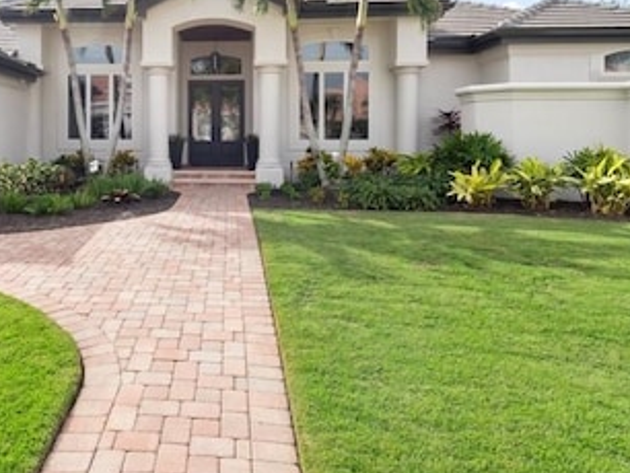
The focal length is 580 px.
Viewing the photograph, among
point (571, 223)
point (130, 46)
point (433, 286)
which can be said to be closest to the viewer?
point (433, 286)

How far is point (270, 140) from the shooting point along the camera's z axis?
1534 centimetres

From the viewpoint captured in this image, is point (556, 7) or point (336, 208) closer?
point (336, 208)

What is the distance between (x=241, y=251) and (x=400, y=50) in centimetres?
969

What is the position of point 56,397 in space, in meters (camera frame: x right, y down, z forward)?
(-1.81, 1.12, 3.95)

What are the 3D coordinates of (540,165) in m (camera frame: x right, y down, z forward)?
(4.50, -1.61, 13.13)

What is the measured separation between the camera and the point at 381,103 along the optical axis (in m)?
17.0

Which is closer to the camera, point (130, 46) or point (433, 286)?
point (433, 286)

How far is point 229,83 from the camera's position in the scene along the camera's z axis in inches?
704

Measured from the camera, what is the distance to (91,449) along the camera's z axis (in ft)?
11.6

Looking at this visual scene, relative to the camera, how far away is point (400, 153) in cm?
1655

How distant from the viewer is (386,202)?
12849 mm

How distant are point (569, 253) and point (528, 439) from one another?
18.8 ft

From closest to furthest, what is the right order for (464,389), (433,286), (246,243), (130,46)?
1. (464,389)
2. (433,286)
3. (246,243)
4. (130,46)

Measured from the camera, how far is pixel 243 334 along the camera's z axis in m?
5.56

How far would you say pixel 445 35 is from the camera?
17333 millimetres

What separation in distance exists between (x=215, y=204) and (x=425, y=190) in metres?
4.51

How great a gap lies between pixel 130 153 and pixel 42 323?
11047 mm

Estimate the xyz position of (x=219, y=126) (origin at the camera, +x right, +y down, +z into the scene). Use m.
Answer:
(-3.11, -3.60, 18.20)

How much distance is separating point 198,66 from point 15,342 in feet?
47.5

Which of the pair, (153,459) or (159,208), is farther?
(159,208)

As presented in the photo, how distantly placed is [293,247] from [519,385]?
4.38 m

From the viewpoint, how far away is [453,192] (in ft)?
43.2
